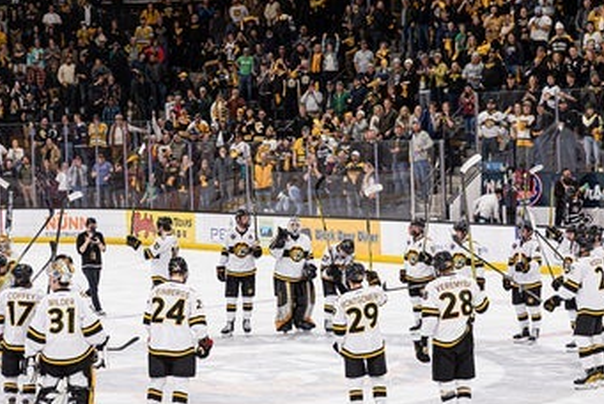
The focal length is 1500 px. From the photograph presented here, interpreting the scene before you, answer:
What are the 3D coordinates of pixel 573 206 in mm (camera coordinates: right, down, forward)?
(4151, 67, 22943)

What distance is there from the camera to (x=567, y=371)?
15020mm

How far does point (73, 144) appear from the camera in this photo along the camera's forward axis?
31217 mm

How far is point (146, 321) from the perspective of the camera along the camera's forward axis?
12.4m

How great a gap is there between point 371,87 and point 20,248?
783cm

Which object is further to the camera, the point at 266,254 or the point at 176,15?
the point at 176,15

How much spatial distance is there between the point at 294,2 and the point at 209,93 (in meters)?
3.34

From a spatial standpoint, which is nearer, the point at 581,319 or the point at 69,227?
the point at 581,319

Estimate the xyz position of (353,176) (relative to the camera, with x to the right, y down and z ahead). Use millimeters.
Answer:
(885, -443, 25794)

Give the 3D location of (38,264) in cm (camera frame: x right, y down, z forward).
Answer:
(-466, 111, 2649)

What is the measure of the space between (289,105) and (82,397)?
19.6m

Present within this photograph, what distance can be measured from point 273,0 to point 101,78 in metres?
4.68

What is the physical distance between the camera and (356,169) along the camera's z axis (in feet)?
84.4

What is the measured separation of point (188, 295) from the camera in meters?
12.1

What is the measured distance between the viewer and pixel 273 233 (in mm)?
27042

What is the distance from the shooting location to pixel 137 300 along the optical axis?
21600 mm

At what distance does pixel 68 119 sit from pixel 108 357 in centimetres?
1747

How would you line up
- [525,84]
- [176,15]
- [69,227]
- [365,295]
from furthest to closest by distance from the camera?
1. [176,15]
2. [69,227]
3. [525,84]
4. [365,295]

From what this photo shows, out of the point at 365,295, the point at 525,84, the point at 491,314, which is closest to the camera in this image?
the point at 365,295

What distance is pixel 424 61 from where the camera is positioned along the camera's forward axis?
1150 inches

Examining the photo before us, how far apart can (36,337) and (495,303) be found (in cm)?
997

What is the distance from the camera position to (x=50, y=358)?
11.8 m

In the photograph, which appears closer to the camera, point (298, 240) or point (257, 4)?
point (298, 240)
